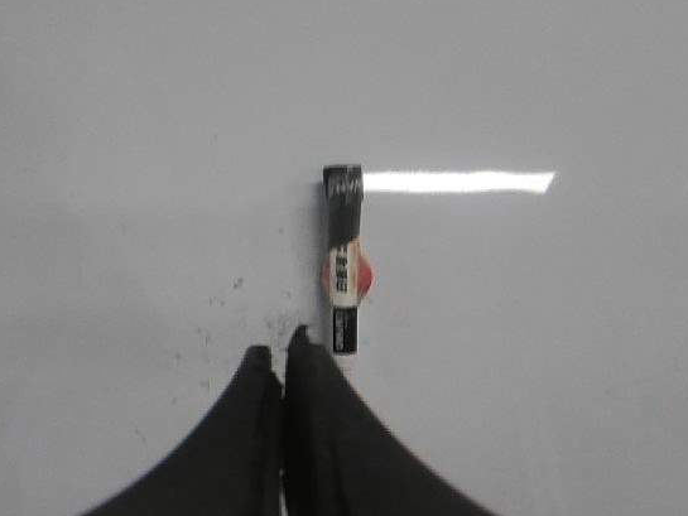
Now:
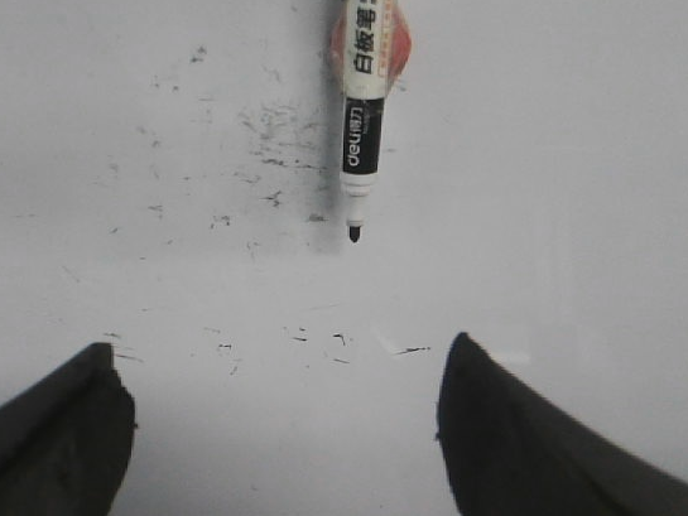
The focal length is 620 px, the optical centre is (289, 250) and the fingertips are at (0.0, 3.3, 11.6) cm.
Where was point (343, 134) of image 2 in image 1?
[332, 329]
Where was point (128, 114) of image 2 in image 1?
[191, 321]
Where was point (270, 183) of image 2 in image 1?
[284, 363]
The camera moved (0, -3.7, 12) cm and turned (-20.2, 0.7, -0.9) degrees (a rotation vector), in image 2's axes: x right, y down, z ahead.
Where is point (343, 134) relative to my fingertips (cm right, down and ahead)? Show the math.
Same point in image 1: (332, 329)
Lens distortion: small
Corrected for the turn = (332, 329) rotated by (20.2, -0.7, 0.9) degrees = (325, 108)
Disparity in y = 108 - 134 = -26 px
Pixels from centre = 108 - 250 = -142 px
Depth = (focal length × move down - pixels from centre × move ahead) / disparity = (620 × (-3.7) - (-142) × 12) / (-26) = (-2294 - (-1704)) / (-26) = -590 / (-26) = 22.7 cm
Right of the camera = (x - centre x) × depth / focal length = (343 - 289) × 22.7 / 620 = 2.0 cm
Down from the camera = (y - centre y) × depth / focal length = (134 - 250) × 22.7 / 620 = -4.2 cm
From the fingertips = (right, down, depth) - fingertips = (2.0, -4.2, 22.7) - (0.0, 3.3, 11.6) = (2.0, -7.5, 11.1) cm
If I closed now, would that point be between the fingertips? no
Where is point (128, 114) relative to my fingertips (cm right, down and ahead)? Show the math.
Same point in image 1: (191, 321)
Lens distortion: small
Corrected for the turn = (191, 321) rotated by (20.2, -0.7, 0.9) degrees = (181, 97)
Disparity in x = 181 - 128 = 53 px
Pixels from centre = 181 - 289 = -108 px
Depth = (focal length × move right - pixels from centre × move ahead) / disparity = (620 × 0 - (-108) × 12) / 53 = (0 - (-1296)) / 53 = 1296 / 53 = 24.5 cm
Right of the camera = (x - centre x) × depth / focal length = (128 - 289) × 24.5 / 620 = -6.4 cm
Down from the camera = (y - centre y) × depth / focal length = (114 - 250) × 24.5 / 620 = -5.4 cm
From the fingertips = (right, down, depth) - fingertips = (-6.4, -5.4, 24.5) - (0.0, 3.3, 11.6) = (-6.4, -8.7, 12.9) cm
If I closed now, would that point be between the fingertips? no
